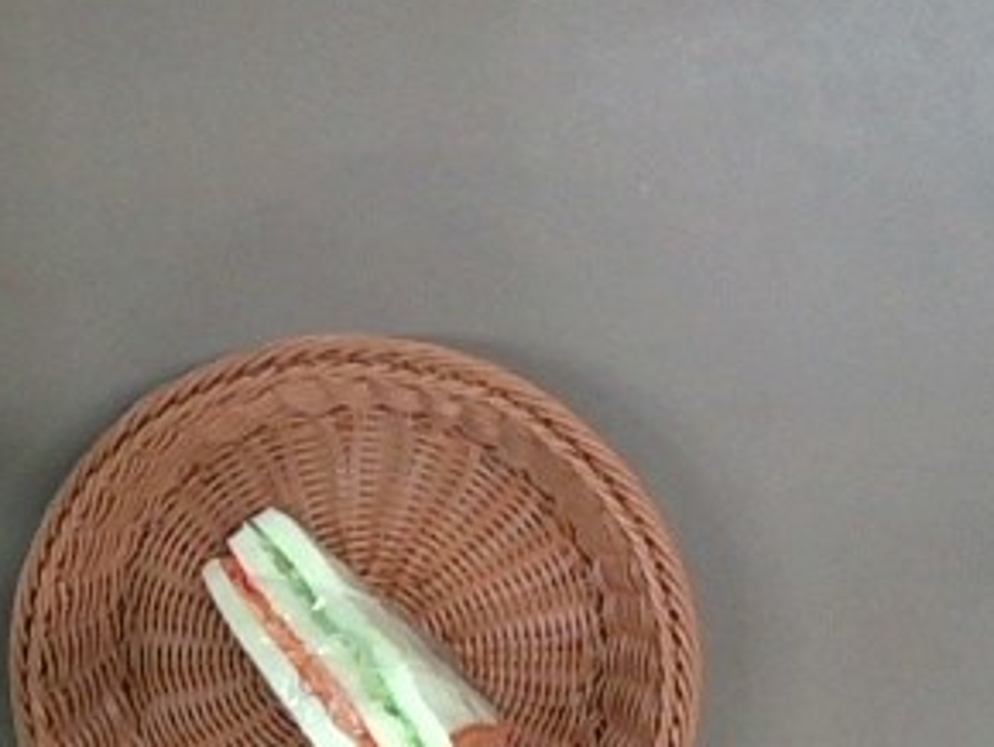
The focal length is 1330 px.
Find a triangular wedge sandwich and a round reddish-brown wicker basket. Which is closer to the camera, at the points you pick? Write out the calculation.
Triangular wedge sandwich: at (354, 666), depth ≈ 52.9 cm
Round reddish-brown wicker basket: at (138, 573), depth ≈ 59.8 cm
Comparison: 52.9 < 59.8
Answer: triangular wedge sandwich
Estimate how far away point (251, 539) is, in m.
0.569
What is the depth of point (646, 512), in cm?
55.3
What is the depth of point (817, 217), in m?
0.593
